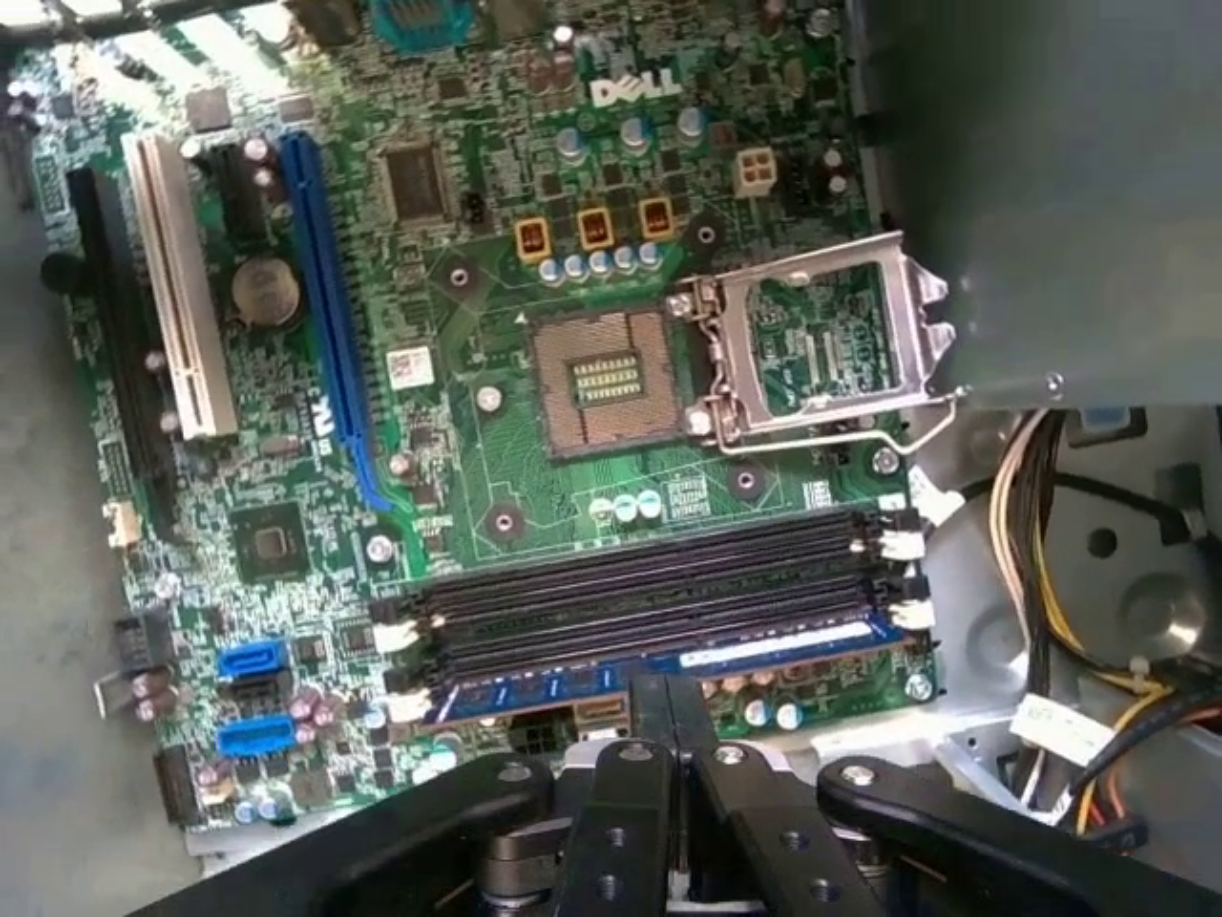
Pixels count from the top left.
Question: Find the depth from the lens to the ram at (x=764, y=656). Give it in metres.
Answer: 0.205

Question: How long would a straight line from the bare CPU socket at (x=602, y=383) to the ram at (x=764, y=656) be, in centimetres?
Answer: 9.2

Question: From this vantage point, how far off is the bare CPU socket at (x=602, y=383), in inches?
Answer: 9.0

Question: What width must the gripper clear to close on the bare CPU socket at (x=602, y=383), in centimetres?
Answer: 4.0

